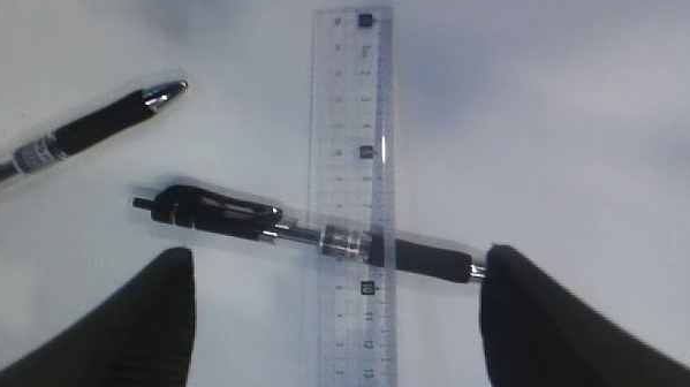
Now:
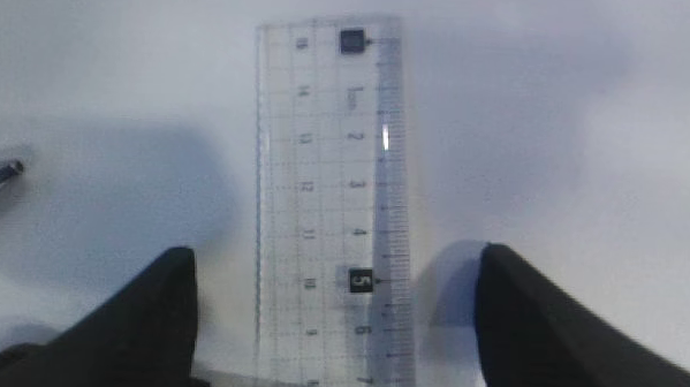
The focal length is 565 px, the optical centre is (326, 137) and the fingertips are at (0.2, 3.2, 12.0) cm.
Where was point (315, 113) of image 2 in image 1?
[343, 59]
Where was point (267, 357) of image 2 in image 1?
[314, 195]
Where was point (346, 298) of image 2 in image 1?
[358, 161]
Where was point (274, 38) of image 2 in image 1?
[323, 18]
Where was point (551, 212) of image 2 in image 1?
[468, 119]
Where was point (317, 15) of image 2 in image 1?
[346, 5]
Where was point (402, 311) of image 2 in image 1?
[388, 169]
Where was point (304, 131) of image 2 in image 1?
[338, 69]
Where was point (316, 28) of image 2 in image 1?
[346, 12]
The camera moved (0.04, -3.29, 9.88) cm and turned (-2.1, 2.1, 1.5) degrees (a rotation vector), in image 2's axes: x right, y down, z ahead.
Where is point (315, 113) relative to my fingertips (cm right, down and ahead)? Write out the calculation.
In image 1: (343, 59)
Lens distortion: small
Corrected for the turn = (343, 59) rotated by (2.1, -2.1, -1.5) degrees = (320, 38)
Shift in y = 38 - 113 = -75 px
Pixels from centre = 38 - 137 = -99 px
Depth = (focal length * move down - pixels from centre * move ahead) / shift = (565 * (-3.29) - (-99) * 9.88) / (-75) = (-1858.85 - (-978.12)) / (-75) = -880.73 / (-75) = 11.7 cm
Right of the camera = (x - centre x) * depth / focal length = (315 - 326) * 11.7 / 565 = -0.2 cm
Down from the camera = (y - centre y) * depth / focal length = (113 - 137) * 11.7 / 565 = -0.5 cm
Offset = (right, down, depth) - fingertips = (-0.2, -0.5, 11.7) - (0.2, 3.2, 12.0) = (-0.4, -3.7, -0.3) cm
Between the fingers? no
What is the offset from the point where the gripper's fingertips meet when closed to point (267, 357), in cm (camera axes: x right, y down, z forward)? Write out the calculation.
In image 1: (314, 195)
Lens distortion: small
Corrected for the turn = (314, 195) rotated by (2.1, -2.1, -1.5) degrees = (295, 175)
Shift in y = 175 - 357 = -182 px
Pixels from centre = 175 - 137 = 38 px
Depth = (focal length * move down - pixels from centre * move ahead) / shift = (565 * (-3.29) - 38 * 9.88) / (-182) = (-1858.85 - 375.44) / (-182) = -2234.29 / (-182) = 12.3 cm
Right of the camera = (x - centre x) * depth / focal length = (267 - 326) * 12.3 / 565 = -1.3 cm
Down from the camera = (y - centre y) * depth / focal length = (357 - 137) * 12.3 / 565 = 4.8 cm
Offset = (right, down, depth) - fingertips = (-1.3, 4.8, 12.3) - (0.2, 3.2, 12.0) = (-1.5, 1.6, 0.3) cm
Between the fingers? maybe
